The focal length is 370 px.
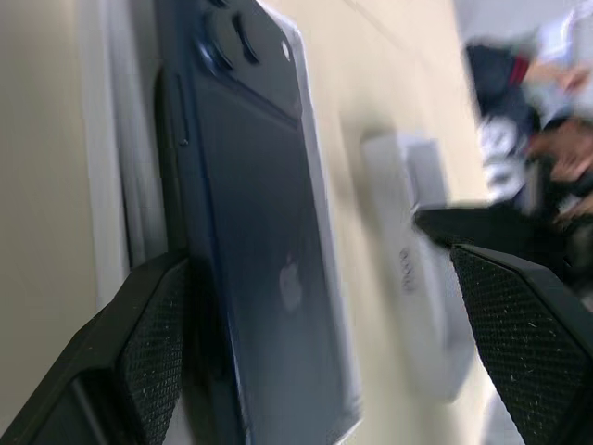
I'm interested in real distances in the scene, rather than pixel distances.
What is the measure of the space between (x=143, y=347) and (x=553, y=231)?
190 mm

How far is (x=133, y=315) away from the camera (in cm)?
6.3

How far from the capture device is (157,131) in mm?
97

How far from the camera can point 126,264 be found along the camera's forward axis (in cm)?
9.4

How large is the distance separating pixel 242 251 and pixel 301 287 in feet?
0.122

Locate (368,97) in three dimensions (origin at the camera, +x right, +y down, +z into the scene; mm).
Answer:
(57, -101, 290)

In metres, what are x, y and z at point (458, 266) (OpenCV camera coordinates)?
(0.045, 0.012, 0.102)

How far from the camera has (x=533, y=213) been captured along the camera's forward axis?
0.604 ft

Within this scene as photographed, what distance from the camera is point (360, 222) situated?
0.245 meters

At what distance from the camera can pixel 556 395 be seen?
0.203ft

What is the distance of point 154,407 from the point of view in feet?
0.226

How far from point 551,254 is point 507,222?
0.026 metres

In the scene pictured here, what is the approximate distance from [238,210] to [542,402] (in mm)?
78

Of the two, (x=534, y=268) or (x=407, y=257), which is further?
(x=407, y=257)

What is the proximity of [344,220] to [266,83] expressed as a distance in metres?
0.115

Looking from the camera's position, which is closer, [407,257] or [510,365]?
[510,365]

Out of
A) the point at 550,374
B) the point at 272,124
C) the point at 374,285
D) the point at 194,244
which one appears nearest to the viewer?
the point at 550,374

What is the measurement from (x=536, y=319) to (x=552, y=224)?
13.9 cm

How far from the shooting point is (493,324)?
0.082 meters

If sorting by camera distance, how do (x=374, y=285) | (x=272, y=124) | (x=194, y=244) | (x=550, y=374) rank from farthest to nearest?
(x=374, y=285), (x=272, y=124), (x=194, y=244), (x=550, y=374)

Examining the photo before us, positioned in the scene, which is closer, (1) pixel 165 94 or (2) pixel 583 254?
(1) pixel 165 94

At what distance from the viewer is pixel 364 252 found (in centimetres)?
24.2

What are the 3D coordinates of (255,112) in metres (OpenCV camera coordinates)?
(-0.014, -0.037, 0.121)
